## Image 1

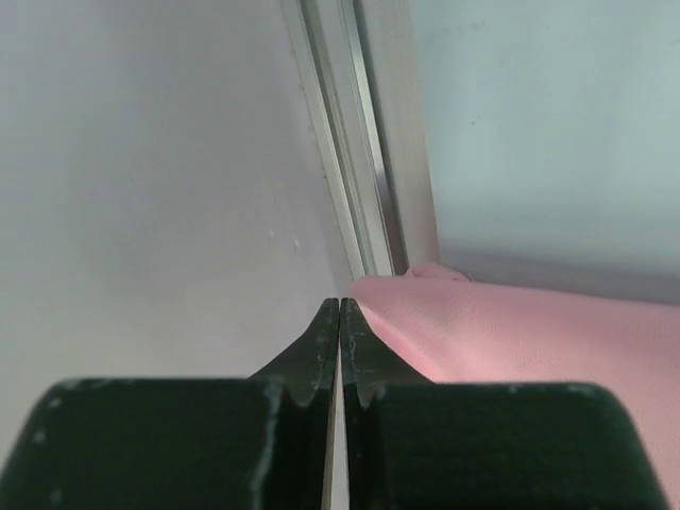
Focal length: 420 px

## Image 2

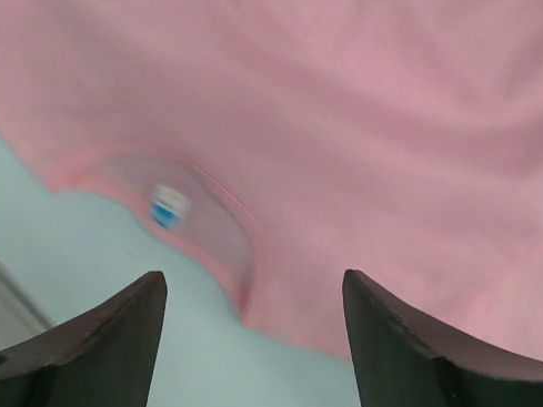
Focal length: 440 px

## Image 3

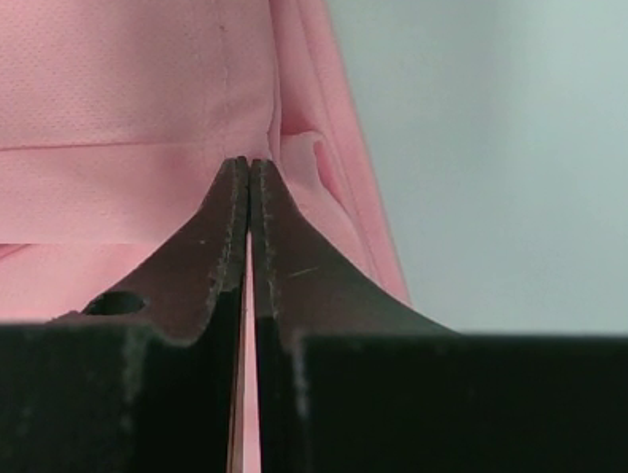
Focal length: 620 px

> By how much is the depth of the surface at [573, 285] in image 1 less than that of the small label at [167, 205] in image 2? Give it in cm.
18.5 centimetres
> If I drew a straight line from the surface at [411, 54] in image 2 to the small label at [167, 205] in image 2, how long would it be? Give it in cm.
approx. 19.2 centimetres
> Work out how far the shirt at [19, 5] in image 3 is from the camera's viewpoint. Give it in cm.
approx. 15.1 centimetres
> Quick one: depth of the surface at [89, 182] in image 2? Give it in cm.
approx. 32.3 centimetres
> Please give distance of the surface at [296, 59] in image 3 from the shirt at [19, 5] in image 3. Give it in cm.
approx. 7.5 centimetres
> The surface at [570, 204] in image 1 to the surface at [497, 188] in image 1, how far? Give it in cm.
approx. 2.1 centimetres
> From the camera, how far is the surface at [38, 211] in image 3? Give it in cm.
approx. 16.9 centimetres
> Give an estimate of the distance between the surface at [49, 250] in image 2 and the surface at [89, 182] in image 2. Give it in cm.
approx. 7.4 centimetres
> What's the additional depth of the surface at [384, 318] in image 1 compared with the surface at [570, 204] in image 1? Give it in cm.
approx. 3.0 centimetres
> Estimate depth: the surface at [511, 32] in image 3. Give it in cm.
approx. 16.4 centimetres
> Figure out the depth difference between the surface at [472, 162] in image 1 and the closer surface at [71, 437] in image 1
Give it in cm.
approx. 9.8 centimetres
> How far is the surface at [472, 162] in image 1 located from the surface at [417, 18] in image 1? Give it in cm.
approx. 4.4 centimetres
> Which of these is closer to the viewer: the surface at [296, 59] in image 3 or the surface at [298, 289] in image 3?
the surface at [298, 289] in image 3
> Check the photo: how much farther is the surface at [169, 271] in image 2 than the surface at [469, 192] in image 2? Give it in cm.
approx. 5.7 centimetres
